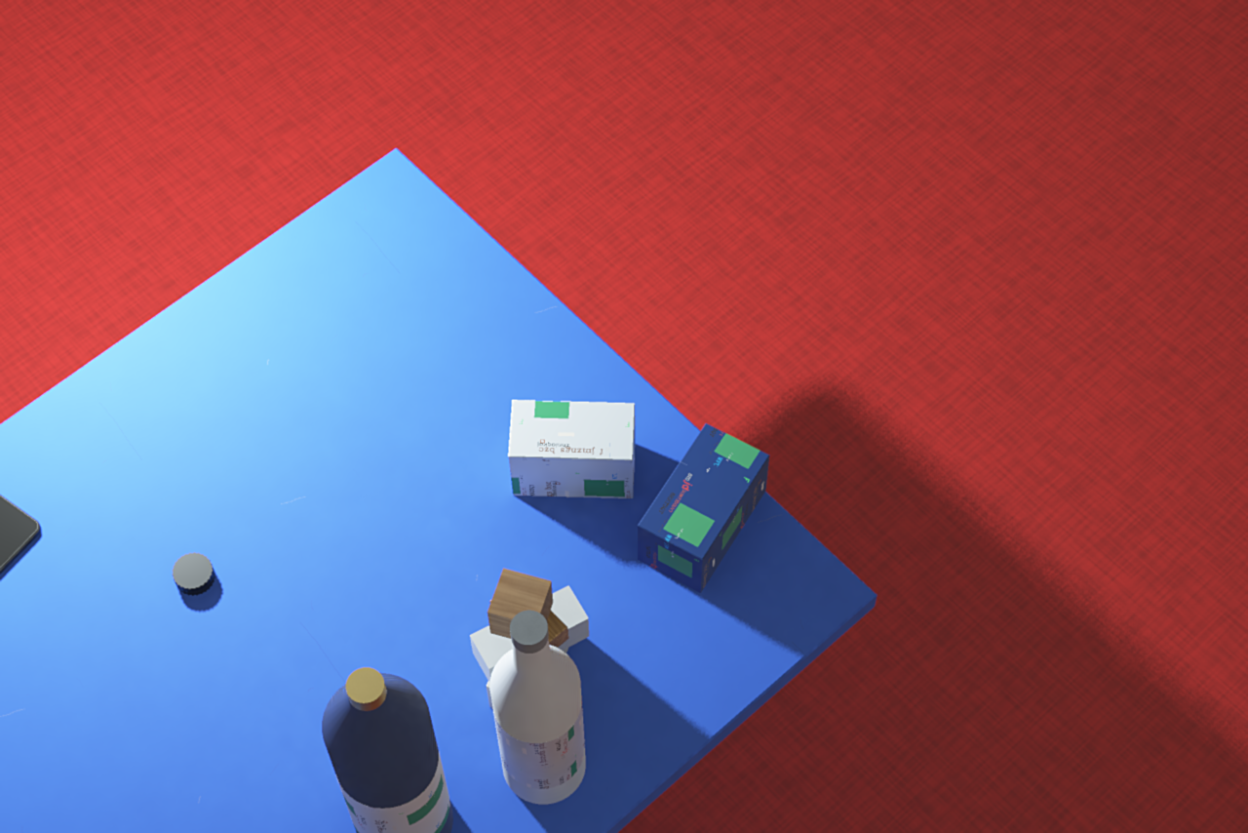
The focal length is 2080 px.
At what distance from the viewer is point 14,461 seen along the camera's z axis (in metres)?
2.070

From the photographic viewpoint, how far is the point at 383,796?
1700mm

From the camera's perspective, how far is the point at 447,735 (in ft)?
6.301

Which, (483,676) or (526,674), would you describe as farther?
(483,676)

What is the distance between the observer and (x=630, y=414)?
2.001 metres

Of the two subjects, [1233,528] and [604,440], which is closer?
[604,440]

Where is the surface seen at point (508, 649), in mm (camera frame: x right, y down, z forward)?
(-104, 209, 1867)

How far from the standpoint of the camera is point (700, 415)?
2.804 metres

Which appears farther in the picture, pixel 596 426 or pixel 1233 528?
pixel 1233 528

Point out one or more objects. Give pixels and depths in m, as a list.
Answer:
- block (518, 599): 1.813 m

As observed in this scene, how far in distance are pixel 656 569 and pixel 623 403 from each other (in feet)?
0.533

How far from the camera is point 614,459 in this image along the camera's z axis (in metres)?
1.977

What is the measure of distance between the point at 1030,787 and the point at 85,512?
1.191 meters

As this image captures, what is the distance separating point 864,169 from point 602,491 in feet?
3.706

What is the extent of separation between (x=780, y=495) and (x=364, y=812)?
1.108m

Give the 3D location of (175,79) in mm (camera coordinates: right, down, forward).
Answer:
(-667, -502, 3102)

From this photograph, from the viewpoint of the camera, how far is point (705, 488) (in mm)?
1966

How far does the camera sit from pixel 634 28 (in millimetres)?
3145
